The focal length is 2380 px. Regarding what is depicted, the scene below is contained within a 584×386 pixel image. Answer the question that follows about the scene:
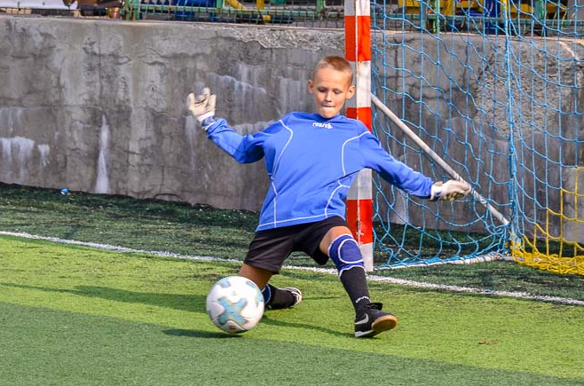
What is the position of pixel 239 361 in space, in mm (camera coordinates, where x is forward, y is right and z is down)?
(9519, -211, 673)

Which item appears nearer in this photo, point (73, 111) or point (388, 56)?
point (388, 56)

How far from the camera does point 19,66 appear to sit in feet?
71.0

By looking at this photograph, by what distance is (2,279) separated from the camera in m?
13.2

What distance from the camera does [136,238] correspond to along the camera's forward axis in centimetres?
1644

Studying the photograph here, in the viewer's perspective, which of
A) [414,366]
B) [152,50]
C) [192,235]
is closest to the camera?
[414,366]

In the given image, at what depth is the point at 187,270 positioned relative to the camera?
14092 millimetres

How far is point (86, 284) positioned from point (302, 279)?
132cm

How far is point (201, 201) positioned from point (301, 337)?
9.29m

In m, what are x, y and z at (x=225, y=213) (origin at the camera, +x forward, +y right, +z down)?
(19.11, -0.53, 0.16)

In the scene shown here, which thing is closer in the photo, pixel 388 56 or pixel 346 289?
pixel 346 289

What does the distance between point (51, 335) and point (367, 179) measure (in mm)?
3733

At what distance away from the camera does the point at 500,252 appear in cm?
1547

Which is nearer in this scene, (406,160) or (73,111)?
(406,160)

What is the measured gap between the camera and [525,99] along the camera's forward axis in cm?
1623

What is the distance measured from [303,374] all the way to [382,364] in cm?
46

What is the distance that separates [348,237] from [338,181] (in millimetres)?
395

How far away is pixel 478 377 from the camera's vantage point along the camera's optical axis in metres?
9.02

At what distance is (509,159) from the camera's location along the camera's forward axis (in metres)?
16.3

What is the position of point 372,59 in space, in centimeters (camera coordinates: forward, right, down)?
(1736, 58, -98)

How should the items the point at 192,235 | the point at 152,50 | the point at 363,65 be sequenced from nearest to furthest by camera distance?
the point at 363,65, the point at 192,235, the point at 152,50

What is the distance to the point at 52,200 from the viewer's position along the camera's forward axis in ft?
66.0

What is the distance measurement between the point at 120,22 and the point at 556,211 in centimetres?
571
